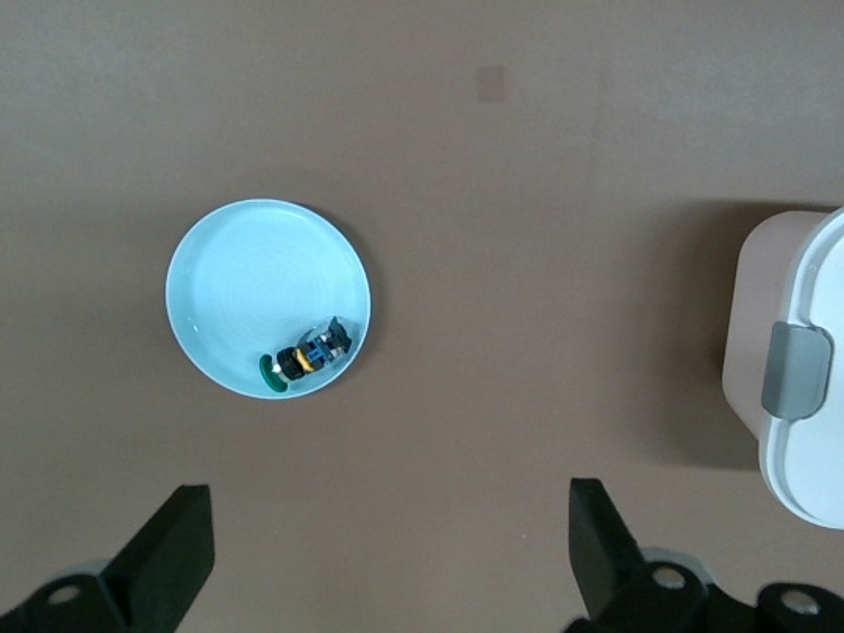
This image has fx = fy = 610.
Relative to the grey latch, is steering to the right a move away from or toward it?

toward

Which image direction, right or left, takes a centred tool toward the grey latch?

right

